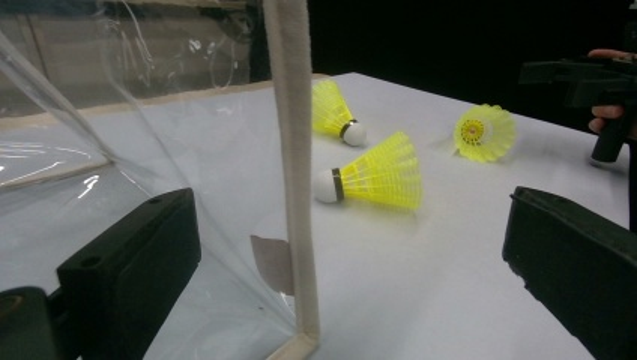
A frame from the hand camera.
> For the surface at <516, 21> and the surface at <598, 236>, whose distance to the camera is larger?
surface at <516, 21>
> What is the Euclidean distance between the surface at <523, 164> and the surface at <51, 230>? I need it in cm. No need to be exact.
45
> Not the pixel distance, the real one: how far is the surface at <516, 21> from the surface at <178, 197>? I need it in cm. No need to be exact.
88
